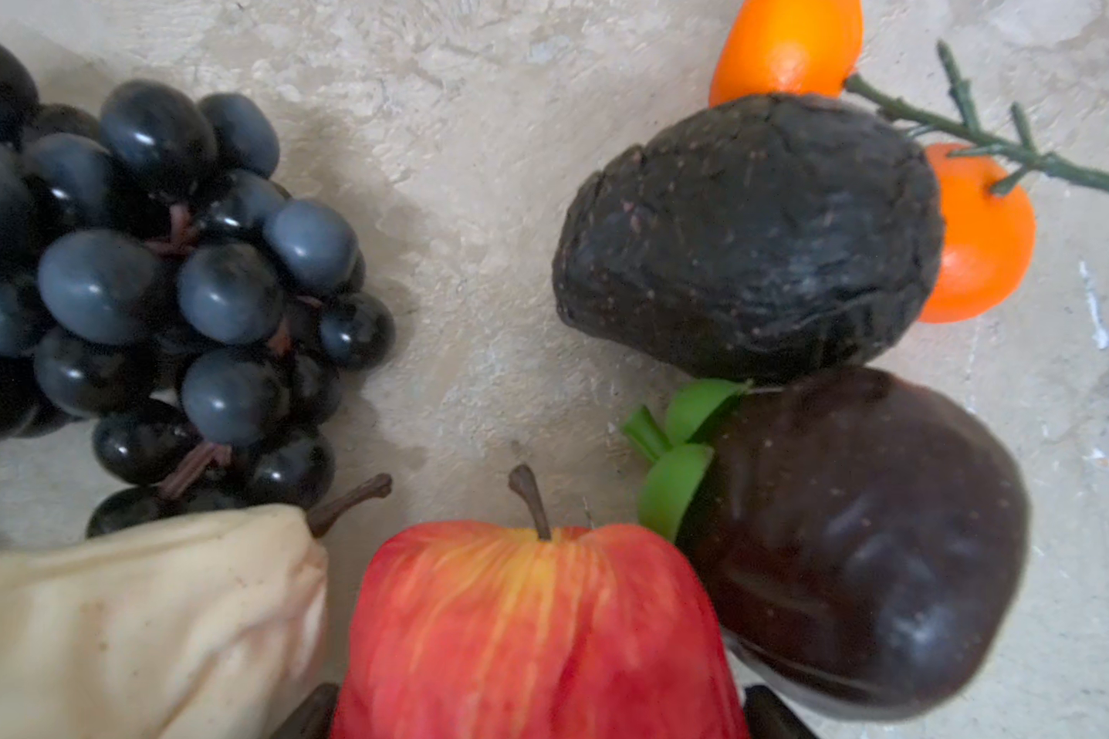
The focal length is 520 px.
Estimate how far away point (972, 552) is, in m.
0.072
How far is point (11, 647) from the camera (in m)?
0.068
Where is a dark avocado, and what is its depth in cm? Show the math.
Position in the image: (748, 253)
Endpoints: (566, 220), (940, 253)
Size in the image = √((940 − 566)² + (253 − 220)²) = 375 px
Physical size ≈ 7.2 cm
Distance from the camera = focal length × physical size / size in the image = 520 × 7.2 / 375 = 10.0 cm
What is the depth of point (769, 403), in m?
0.093
